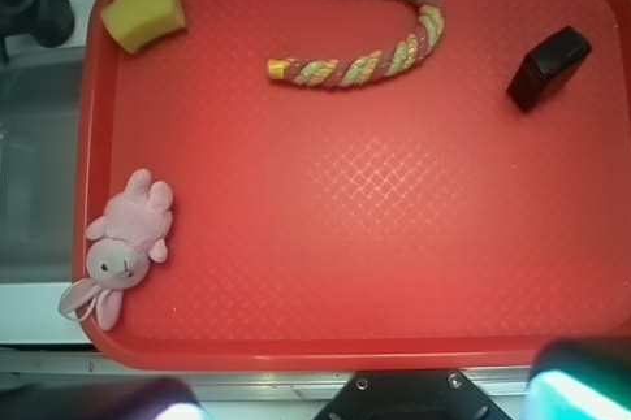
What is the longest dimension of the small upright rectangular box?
5.8cm
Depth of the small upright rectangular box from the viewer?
26.1cm
